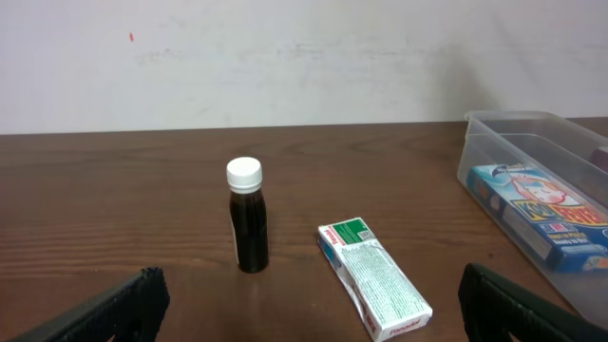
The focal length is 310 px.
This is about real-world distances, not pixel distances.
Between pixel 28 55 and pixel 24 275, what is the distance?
1.323ft

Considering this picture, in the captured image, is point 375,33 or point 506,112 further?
point 375,33

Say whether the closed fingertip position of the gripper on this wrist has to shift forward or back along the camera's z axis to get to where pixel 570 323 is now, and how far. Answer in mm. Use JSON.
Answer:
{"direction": "back", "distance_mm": 36}

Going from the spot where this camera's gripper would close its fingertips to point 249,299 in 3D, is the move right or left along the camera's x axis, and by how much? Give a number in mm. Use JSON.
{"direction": "left", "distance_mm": 51}

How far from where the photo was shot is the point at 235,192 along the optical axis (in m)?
0.26

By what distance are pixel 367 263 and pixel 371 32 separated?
424 millimetres

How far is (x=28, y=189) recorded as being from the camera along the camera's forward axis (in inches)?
16.69

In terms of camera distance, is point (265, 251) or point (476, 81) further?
point (476, 81)

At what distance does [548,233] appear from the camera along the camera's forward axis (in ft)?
0.97

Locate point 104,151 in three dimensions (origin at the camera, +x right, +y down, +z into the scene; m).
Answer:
(-0.343, -0.034, 0.521)

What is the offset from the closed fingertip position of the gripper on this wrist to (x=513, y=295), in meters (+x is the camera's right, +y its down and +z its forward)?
(0.049, -0.005, -0.024)

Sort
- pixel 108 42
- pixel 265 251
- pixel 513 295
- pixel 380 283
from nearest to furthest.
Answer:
pixel 513 295 → pixel 380 283 → pixel 265 251 → pixel 108 42

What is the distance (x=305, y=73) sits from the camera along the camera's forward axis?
0.57 meters

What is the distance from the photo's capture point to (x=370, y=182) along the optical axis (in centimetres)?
44.8

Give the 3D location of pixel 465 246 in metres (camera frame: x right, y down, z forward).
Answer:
(0.178, 0.084, 0.342)

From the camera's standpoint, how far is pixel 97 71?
0.53 metres

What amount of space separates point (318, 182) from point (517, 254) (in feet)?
0.82

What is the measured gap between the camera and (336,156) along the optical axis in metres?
0.51

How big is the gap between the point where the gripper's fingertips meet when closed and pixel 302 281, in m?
0.21

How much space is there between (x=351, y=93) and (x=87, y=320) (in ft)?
1.90

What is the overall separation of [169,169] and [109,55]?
0.23 metres

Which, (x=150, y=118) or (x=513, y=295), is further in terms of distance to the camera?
(x=150, y=118)

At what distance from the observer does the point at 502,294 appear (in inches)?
2.93

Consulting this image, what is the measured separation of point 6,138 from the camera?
55.9 cm

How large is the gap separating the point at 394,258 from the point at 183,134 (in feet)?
1.45

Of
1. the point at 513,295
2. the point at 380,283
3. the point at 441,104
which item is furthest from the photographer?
the point at 441,104

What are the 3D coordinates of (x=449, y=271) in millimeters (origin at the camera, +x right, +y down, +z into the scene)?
(146, 101, 311)
